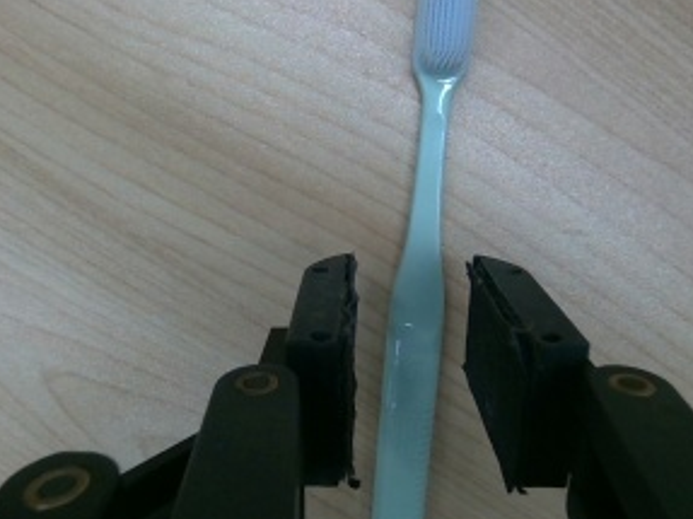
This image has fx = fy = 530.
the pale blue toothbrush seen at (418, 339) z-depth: 122 millimetres.
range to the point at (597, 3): 112 millimetres.
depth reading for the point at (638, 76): 114 millimetres.
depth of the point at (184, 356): 129 millimetres.
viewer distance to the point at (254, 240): 124 millimetres.
